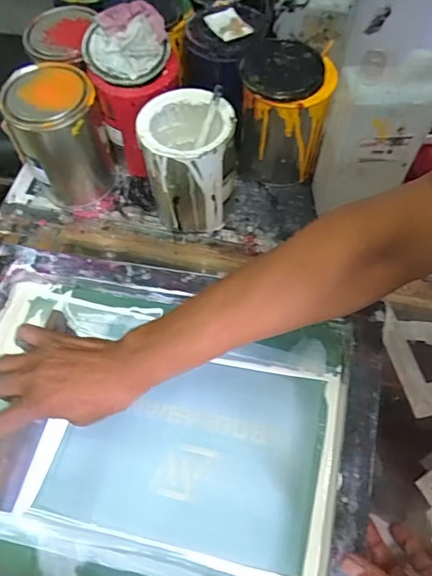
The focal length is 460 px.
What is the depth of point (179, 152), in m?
0.53
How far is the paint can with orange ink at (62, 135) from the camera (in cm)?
61.3
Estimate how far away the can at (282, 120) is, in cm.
62.2
